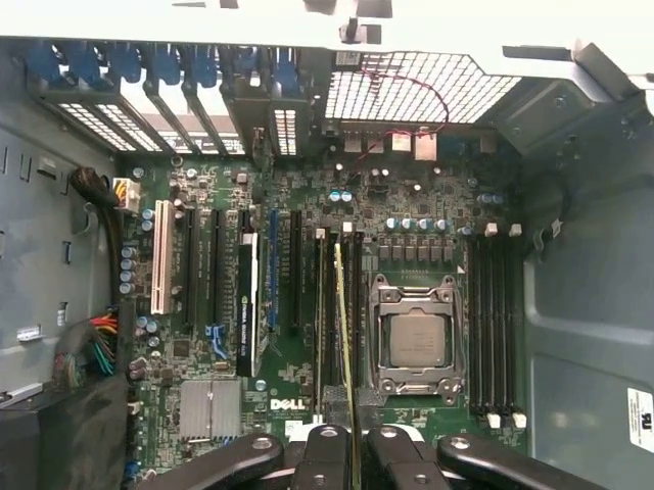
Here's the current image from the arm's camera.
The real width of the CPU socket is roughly 0.07 m.
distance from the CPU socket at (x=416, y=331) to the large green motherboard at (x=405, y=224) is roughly 0.08 m
